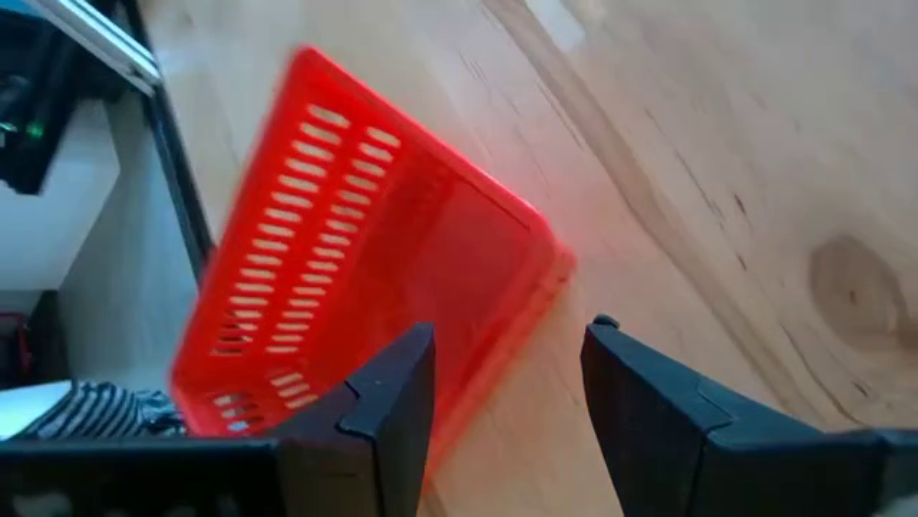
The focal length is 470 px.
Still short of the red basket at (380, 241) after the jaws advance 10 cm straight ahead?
No

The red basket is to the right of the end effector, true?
No

